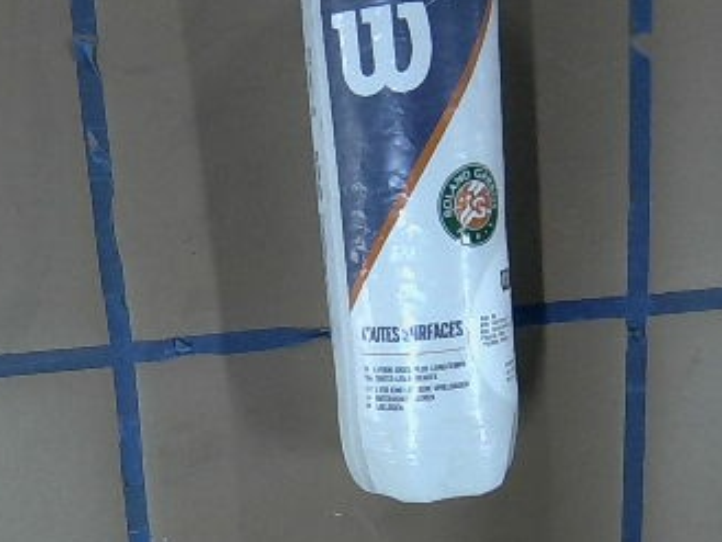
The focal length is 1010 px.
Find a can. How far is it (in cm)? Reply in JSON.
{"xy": [396, 12], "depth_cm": 36.4}
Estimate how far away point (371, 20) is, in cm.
36.6
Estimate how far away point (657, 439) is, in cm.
48.5
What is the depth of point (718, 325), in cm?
47.4
